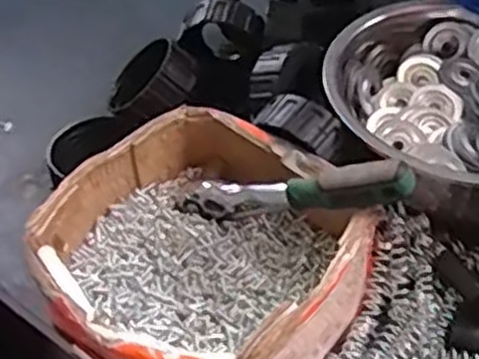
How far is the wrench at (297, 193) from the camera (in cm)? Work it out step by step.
Edges: (177, 207), (416, 179)
Actual size parallel to the image plane ~ 13.4 cm
Size in pixels = sqrt((416 - 177)**2 + (207 - 179)**2) = 241 px
Focal length ~ 750 px
Distance from the camera = focal length * actual size / size in pixels = 750 * 13.4 / 241 = 41.7 cm
